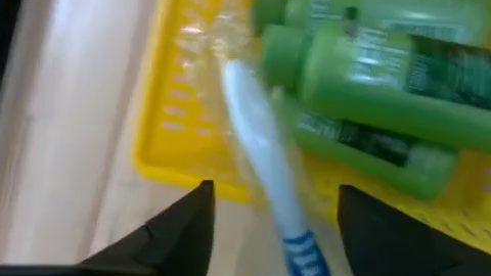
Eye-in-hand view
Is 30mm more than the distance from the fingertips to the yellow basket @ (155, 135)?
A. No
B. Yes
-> A. No
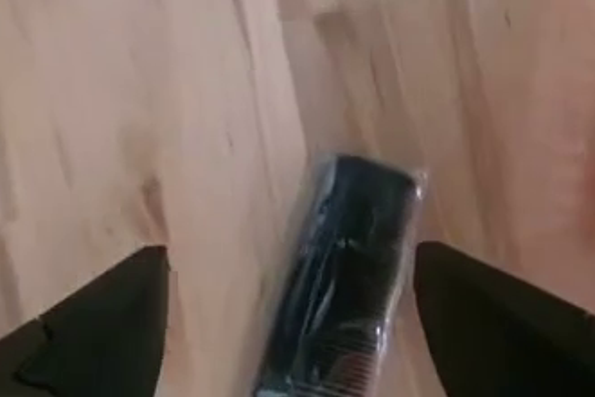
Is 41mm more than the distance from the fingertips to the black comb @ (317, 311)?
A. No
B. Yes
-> A. No
